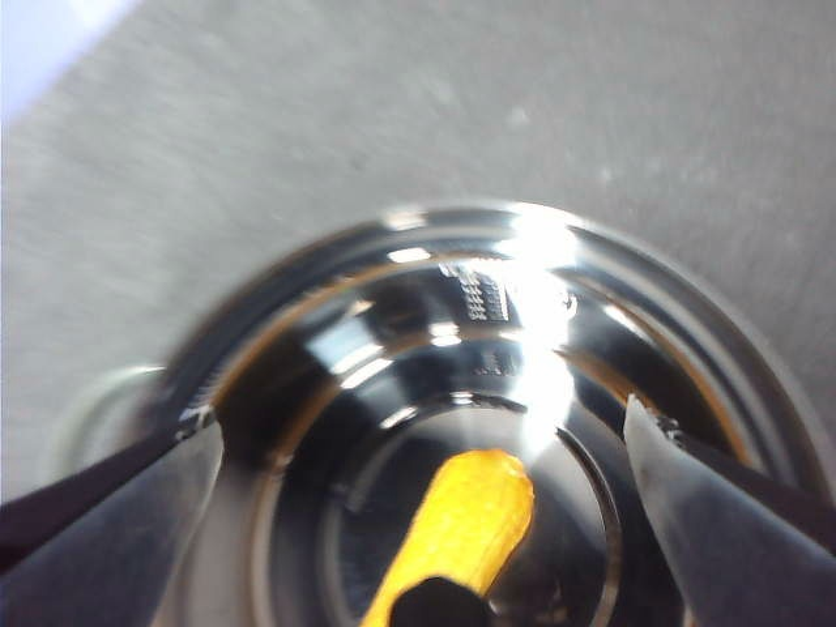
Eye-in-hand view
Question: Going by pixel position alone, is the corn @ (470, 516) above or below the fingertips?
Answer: below

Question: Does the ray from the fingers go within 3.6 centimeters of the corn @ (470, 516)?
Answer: no

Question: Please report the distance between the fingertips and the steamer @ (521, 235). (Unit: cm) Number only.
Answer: 11.0

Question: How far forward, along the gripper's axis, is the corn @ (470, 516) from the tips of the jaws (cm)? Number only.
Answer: 6.8

